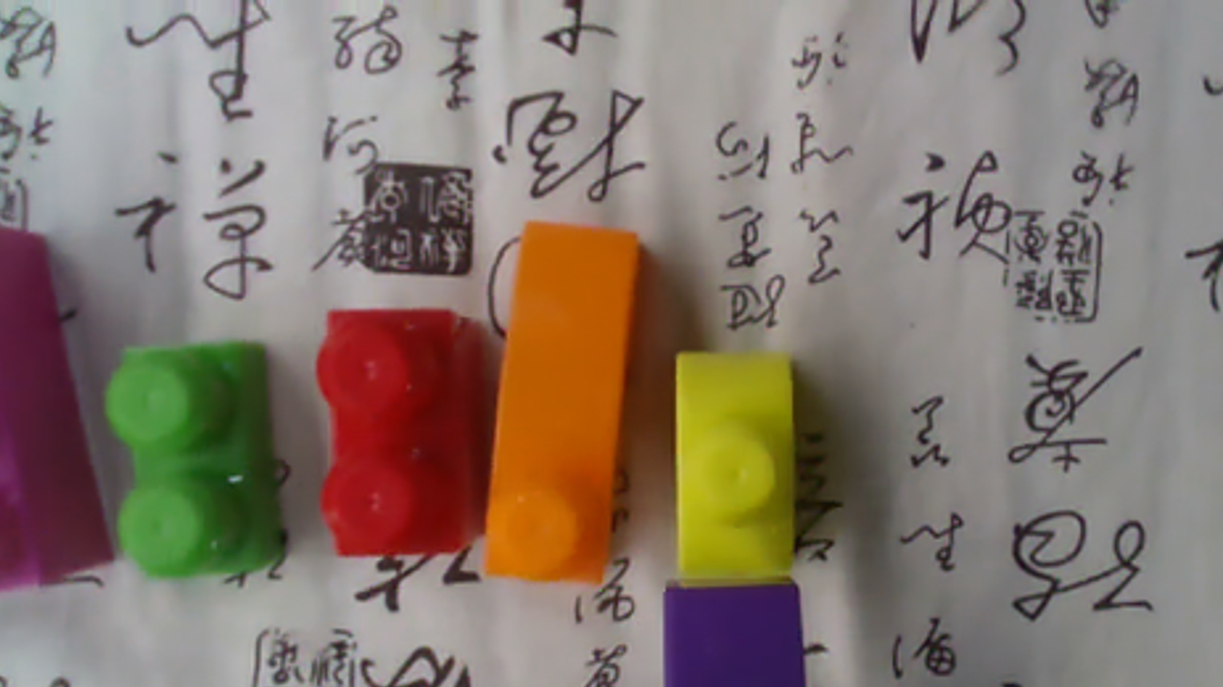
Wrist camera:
> If you ran np.flipud on the photo, which side would the purple blok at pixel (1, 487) appear on, right or left?
left
> Seen from the reverse side of a transparent slide of this photo, which side of the purple blok is the yellow-green brick at pixel (735, 447) on: left or right?
left
